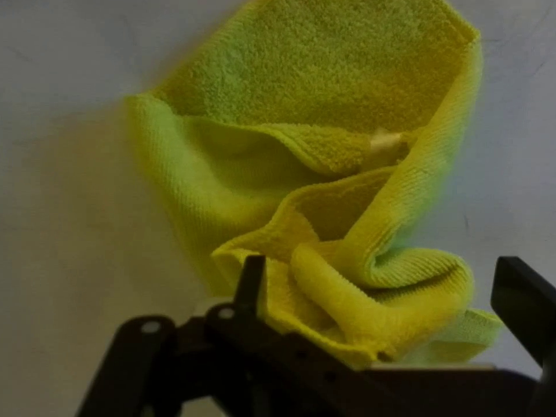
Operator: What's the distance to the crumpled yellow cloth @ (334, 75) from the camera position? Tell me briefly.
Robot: Roughly 224 mm.
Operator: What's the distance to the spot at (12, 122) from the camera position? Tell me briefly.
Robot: Roughly 223 mm.
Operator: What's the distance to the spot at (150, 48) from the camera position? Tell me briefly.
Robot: Roughly 221 mm.
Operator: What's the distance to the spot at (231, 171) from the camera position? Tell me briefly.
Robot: Roughly 224 mm.
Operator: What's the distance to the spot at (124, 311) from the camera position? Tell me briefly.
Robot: Roughly 242 mm.
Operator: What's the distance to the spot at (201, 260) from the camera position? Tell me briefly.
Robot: Roughly 221 mm.
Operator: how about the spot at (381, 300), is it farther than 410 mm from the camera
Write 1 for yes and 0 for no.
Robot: 0
